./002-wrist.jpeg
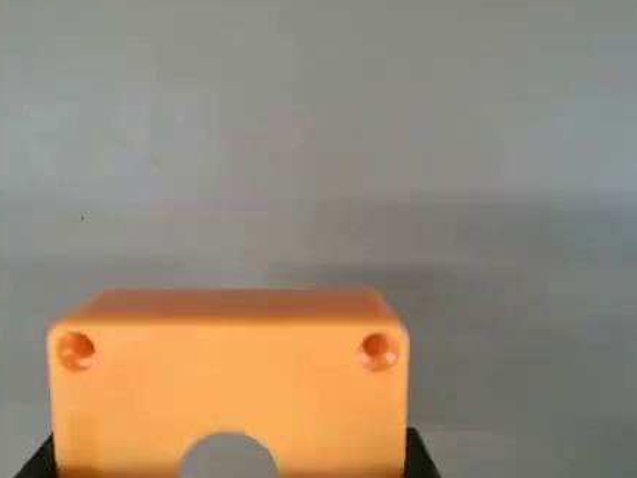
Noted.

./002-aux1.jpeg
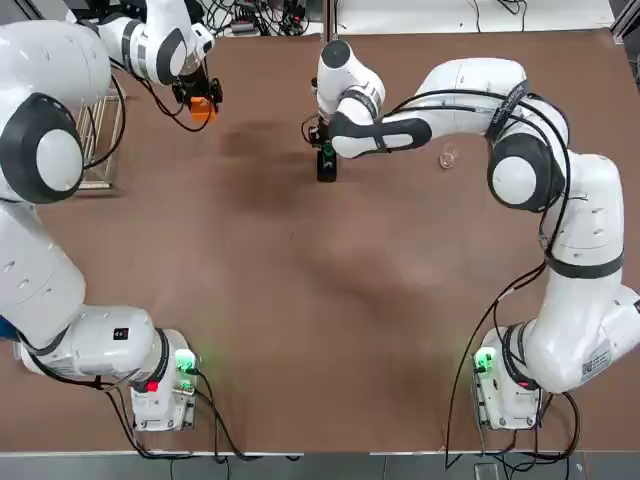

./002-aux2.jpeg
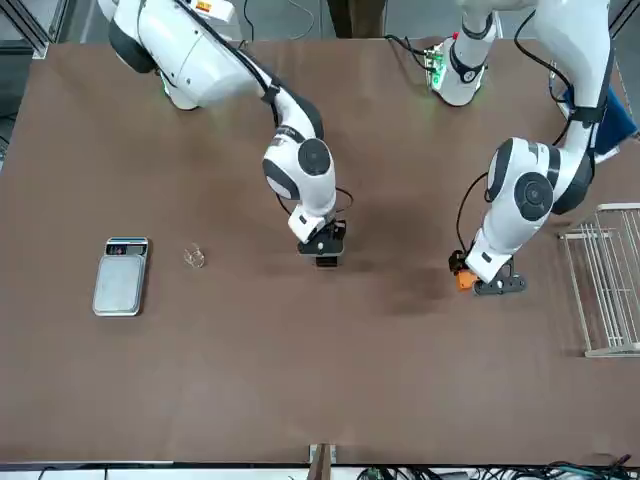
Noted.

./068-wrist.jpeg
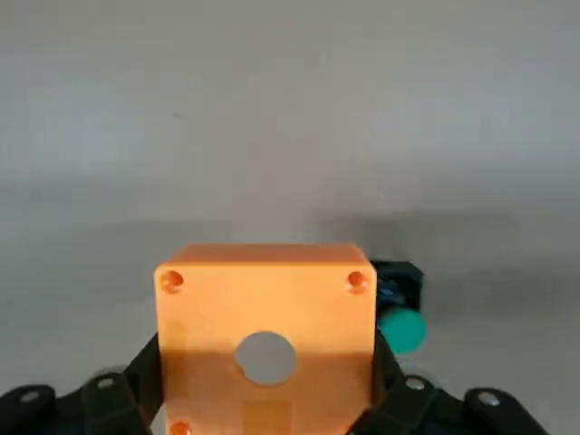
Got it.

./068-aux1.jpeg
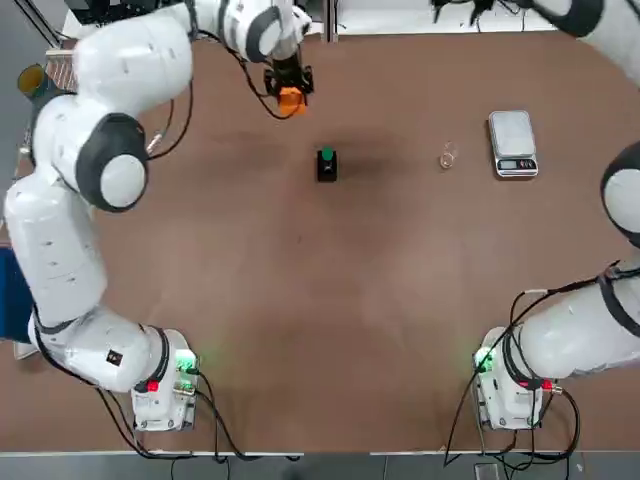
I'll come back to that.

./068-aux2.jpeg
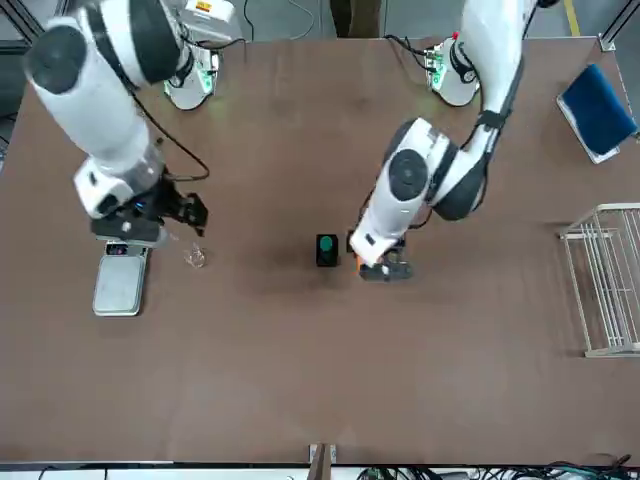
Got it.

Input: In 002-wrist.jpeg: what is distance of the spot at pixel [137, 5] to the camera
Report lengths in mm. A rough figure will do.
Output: about 272 mm
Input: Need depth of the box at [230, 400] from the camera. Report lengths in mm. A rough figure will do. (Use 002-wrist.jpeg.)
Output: about 118 mm
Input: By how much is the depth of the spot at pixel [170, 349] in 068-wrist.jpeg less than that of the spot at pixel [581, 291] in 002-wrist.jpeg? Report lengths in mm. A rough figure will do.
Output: 167 mm
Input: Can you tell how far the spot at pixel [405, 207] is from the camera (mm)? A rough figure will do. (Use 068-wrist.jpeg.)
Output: about 337 mm
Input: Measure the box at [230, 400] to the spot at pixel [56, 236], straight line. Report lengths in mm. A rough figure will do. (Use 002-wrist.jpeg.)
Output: about 204 mm
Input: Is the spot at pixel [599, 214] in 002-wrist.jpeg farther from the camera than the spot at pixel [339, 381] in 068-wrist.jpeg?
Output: yes
